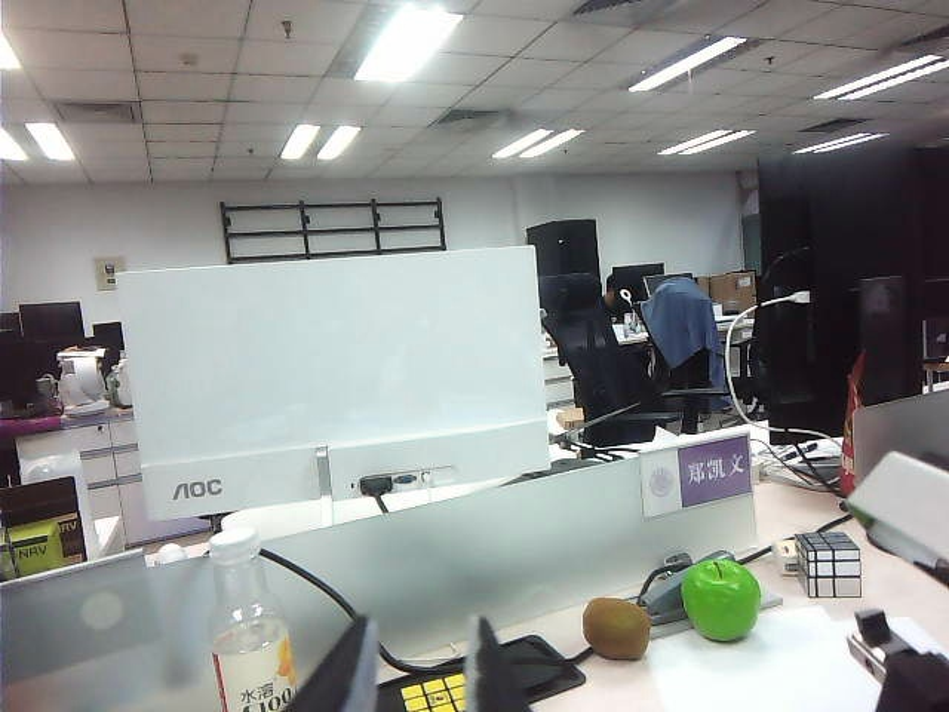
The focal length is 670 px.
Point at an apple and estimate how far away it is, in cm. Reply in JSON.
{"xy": [719, 589], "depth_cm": 69.5}
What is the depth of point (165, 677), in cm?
64.9
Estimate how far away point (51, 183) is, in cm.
588.7
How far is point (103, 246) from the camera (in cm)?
601.8
